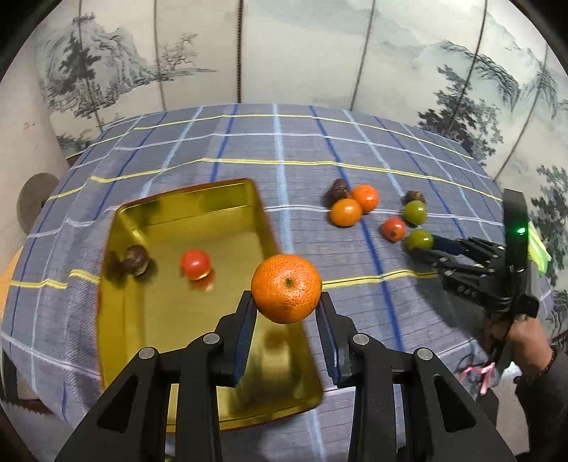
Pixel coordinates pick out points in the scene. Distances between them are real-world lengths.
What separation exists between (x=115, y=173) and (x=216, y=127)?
240 millimetres

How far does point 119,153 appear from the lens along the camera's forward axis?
353mm

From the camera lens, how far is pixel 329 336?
0.080m

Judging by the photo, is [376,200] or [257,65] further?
[257,65]

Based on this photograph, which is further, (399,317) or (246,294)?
(399,317)

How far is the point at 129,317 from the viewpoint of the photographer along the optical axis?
17.8cm

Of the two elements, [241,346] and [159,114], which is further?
[159,114]

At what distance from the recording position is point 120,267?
7.68 inches

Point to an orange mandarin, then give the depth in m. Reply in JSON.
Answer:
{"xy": [285, 288], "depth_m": 0.101}

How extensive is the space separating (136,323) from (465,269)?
347 millimetres

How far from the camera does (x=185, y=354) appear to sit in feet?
0.208

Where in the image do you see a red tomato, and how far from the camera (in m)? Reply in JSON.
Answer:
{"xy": [195, 263], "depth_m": 0.198}

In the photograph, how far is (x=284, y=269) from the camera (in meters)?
0.107

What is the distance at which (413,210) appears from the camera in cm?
27.3

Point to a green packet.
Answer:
(538, 245)

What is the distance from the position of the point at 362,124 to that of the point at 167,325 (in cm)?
60.3

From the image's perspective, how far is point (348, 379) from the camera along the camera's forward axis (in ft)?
0.200

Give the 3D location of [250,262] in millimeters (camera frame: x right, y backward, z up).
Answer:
(-38, -234, -24)

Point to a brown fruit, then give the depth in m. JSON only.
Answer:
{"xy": [136, 260], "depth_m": 0.196}

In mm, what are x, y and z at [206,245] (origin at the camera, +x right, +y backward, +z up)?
(-91, -241, -6)

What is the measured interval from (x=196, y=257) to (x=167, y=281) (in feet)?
0.164

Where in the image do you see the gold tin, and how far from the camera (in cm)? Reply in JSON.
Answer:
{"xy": [159, 320], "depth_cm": 18.4}
